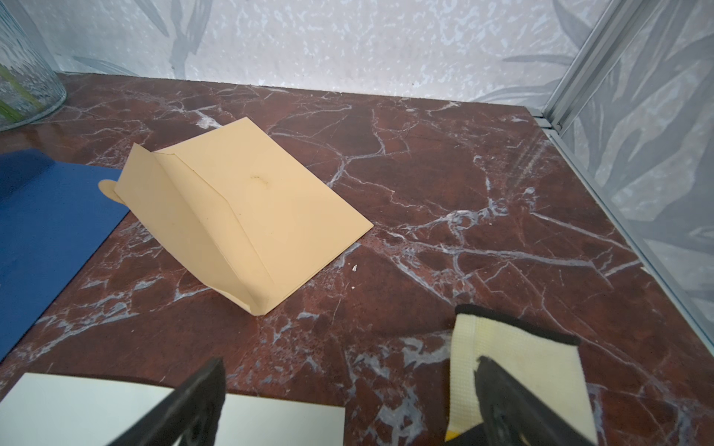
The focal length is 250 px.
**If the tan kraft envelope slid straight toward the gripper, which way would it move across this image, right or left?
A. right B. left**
A

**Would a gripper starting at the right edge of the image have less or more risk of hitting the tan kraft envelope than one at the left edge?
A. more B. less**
B

